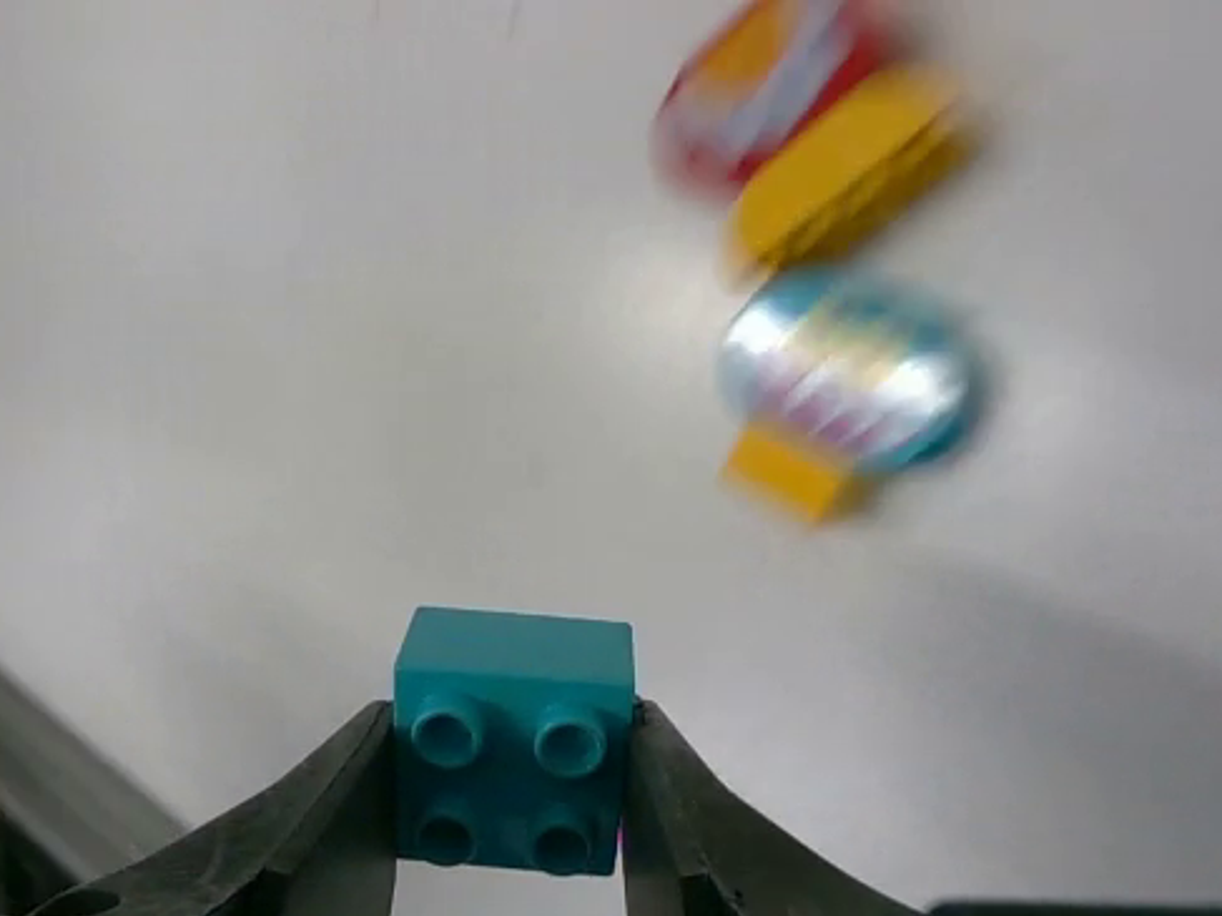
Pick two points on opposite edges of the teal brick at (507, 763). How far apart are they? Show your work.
Actual size ≈ 3.6 cm
Edges: (499, 866), (521, 614)
Apparent size = sqrt((521 - 499)^2 + (866 - 614)^2) = 253 px
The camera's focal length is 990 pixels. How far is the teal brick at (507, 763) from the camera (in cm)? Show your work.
Distance from the camera = focal length * actual size / apparent size = 990 * 3.6 / 253 = 14.1 cm
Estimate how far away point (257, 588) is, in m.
0.417
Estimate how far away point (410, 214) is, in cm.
34.6
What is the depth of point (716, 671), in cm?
31.1
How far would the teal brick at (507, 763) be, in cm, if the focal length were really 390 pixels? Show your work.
Distance from the camera = focal length * actual size / apparent size = 390 * 3.6 / 253 = 5.5 cm
